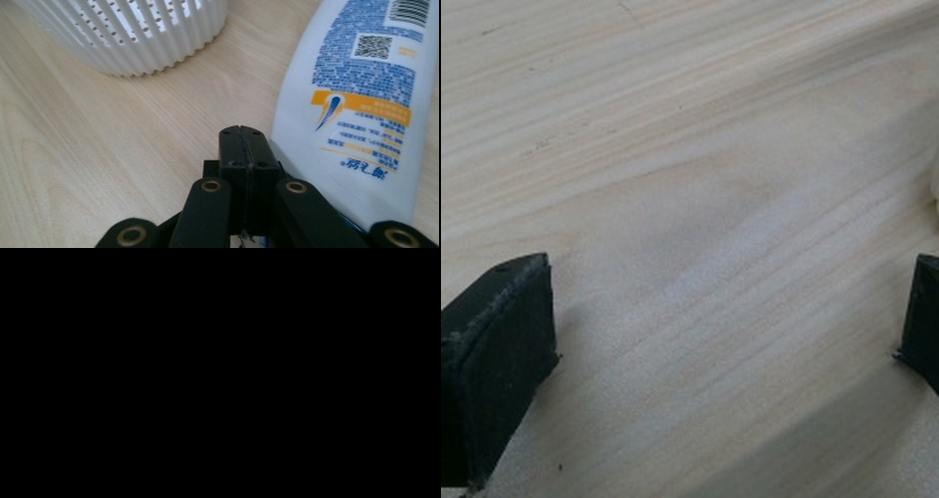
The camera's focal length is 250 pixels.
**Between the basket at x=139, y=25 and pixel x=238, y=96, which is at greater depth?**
Pixel x=238, y=96.

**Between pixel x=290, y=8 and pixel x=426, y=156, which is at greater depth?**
Pixel x=290, y=8.

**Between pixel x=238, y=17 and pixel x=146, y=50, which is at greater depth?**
Pixel x=238, y=17.

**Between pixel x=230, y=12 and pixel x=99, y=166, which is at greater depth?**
Pixel x=230, y=12.

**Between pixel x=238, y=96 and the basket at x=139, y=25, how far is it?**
6.5 cm.

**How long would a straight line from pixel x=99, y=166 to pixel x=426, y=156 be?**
16.7 cm.

